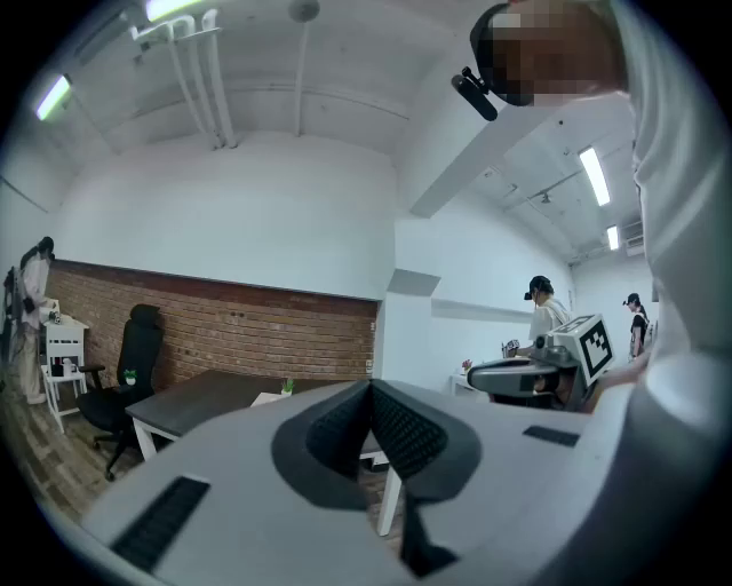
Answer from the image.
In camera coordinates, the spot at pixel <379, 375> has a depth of 4 ft.
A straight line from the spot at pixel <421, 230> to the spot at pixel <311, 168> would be 4 ft long.
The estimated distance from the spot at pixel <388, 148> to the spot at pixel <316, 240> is 5 ft.
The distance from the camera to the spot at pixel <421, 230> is 4 ft.
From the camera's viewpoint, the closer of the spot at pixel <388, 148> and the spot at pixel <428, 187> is the spot at pixel <428, 187>.
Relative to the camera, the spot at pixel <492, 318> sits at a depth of 6 ft.
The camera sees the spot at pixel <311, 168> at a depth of 5 ft.
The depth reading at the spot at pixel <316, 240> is 4 ft.
